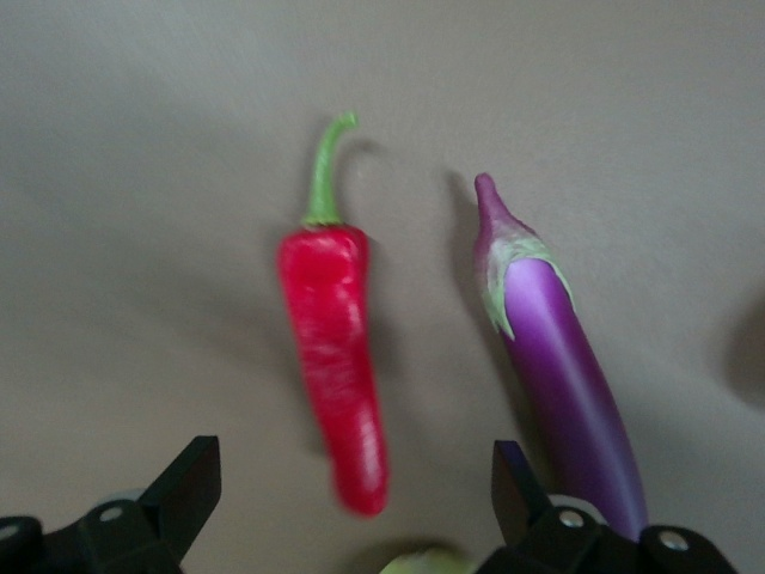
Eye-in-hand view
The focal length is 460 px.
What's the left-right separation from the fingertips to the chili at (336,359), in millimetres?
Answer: 11 mm left to line up with the chili at (336,359).
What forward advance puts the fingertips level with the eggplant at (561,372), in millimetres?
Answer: 32 mm.
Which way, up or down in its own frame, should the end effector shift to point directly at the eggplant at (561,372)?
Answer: For pointing at the eggplant at (561,372), the required vertical shift in the gripper's frame is up.
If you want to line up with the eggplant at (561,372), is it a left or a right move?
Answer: Easy: right.
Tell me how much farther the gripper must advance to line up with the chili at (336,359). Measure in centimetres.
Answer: 3.7 cm forward.
